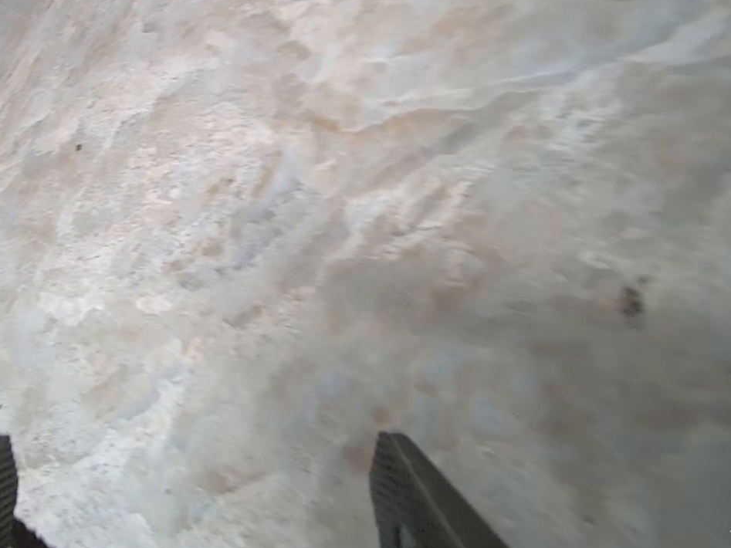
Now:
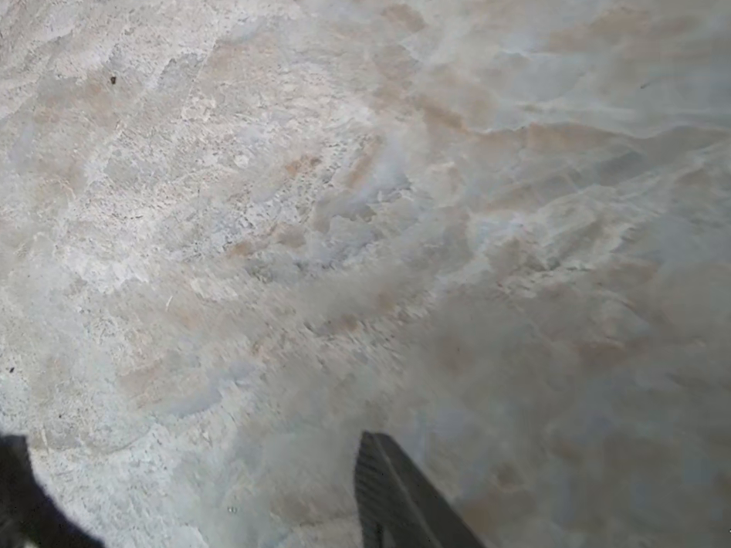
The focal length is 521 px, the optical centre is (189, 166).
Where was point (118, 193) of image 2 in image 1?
[82, 239]
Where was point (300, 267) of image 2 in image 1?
[219, 272]
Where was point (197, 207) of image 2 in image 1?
[141, 238]
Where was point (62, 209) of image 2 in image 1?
[40, 262]
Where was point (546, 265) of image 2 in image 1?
[405, 230]
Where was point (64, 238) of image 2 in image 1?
[40, 286]
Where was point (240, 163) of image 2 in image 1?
[173, 195]
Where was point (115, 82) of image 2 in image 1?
[80, 148]
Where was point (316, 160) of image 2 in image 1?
[231, 180]
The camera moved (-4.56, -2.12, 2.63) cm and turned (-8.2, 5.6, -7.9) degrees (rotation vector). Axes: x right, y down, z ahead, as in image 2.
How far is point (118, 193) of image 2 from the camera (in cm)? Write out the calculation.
In image 1: (82, 239)
Lens distortion: small
Without the rotation = (82, 239) rotated by (8.2, -5.6, 7.9) degrees = (25, 146)
Shift in x = 25 - 118 = -93 px
Pixels from centre = 25 - 189 = -164 px
Depth = (focal length × move right - pixels from centre × move ahead) / shift = (521 × (-4.56) - (-164) × 2.63) / (-93) = (-2375.76 - (-431.32)) / (-93) = -1944.44 / (-93) = 20.9 cm
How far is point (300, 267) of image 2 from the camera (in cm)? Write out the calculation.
In image 1: (219, 272)
Lens distortion: small
Without the rotation = (219, 272) rotated by (8.2, -5.6, 7.9) degrees = (159, 196)
Shift in x = 159 - 300 = -141 px
Pixels from centre = 159 - 189 = -30 px
Depth = (focal length × move right - pixels from centre × move ahead) / shift = (521 × (-4.56) - (-30) × 2.63) / (-141) = (-2375.76 - (-78.9)) / (-141) = -2296.86 / (-141) = 16.3 cm
